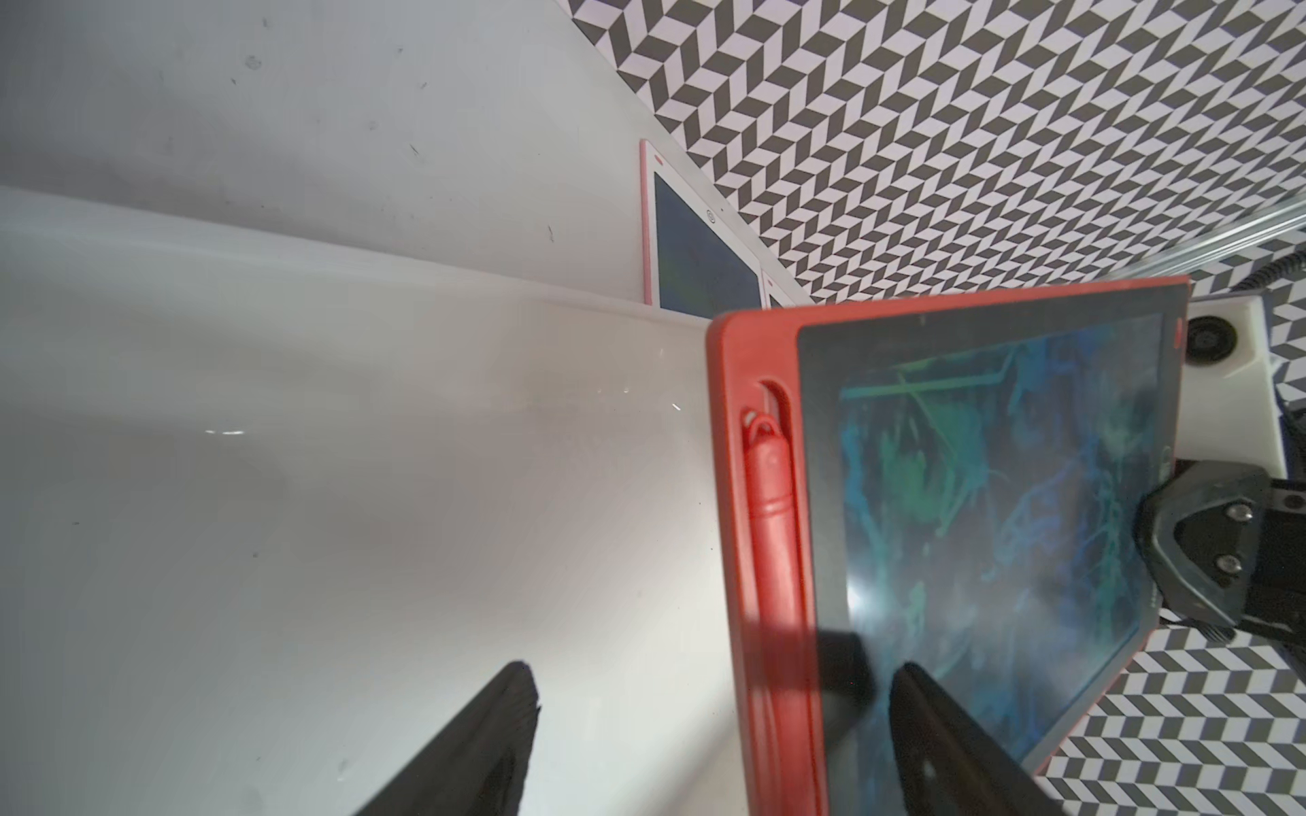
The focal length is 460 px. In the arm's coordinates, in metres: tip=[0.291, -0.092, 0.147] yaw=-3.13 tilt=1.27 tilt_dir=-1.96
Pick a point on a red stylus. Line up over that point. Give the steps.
Red stylus: at (771, 538)
Spot straight below the gripper: (671, 678)
Error right in the image ≈ -0.015 m (measured parallel to the ground, though from here the point appears right of the landing spot)
Error up in the image ≈ 0.016 m
Image right, in the arm's axes = (cos(yaw), sin(yaw)) = (cos(-3.13), sin(-3.13)) = (-1.000, -0.012)
Image up, in the arm's axes = (-sin(yaw), cos(yaw)) = (0.012, -1.000)
Move = error right * image right + error up * image up = -0.015 * (-1.000, -0.012) + 0.016 * (0.012, -1.000) = (0.015, -0.016) m
Target = tip + move = (0.291, -0.092) + (0.015, -0.016) = (0.306, -0.108) m
Length of the move = sqrt(0.015^2 + (-0.016)^2) = 0.022 m
Lined up already (within 0.02 m)? 0.022 >= 0.02, so no
